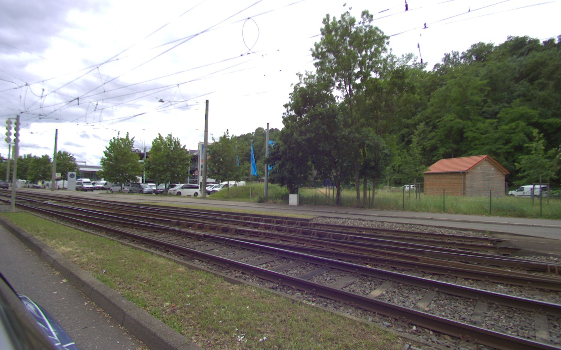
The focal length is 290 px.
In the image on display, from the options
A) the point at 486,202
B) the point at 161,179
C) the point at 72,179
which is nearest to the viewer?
the point at 486,202

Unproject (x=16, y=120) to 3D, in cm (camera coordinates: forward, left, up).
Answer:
(1401, 1247, 250)

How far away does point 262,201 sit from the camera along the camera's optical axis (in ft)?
92.3

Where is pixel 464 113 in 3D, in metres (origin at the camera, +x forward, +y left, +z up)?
(51.94, -33.56, 10.45)

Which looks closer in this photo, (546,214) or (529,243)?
(529,243)

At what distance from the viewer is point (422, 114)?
195 ft

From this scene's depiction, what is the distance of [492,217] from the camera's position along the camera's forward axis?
1737 cm

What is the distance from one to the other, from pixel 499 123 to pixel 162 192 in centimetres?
5672

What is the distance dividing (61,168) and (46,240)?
64238 mm

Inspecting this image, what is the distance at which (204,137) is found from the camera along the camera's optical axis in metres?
33.8

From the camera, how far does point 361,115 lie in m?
23.3

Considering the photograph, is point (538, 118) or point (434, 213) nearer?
point (434, 213)

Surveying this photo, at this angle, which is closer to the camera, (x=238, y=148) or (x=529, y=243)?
(x=529, y=243)

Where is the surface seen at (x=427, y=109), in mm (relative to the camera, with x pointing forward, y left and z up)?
(64949, -33610, 14006)

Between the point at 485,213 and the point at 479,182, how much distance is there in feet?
49.9

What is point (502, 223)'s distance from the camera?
15.4 metres

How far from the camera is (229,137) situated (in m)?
33.4

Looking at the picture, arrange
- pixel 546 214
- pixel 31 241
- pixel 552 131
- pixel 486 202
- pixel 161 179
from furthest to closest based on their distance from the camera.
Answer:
pixel 552 131 > pixel 161 179 > pixel 486 202 > pixel 546 214 > pixel 31 241

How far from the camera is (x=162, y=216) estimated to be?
14.8m

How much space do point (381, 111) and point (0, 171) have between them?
101m

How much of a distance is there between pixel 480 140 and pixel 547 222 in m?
42.7

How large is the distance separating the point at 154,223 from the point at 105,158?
1589 inches

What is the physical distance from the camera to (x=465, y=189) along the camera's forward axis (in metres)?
30.5
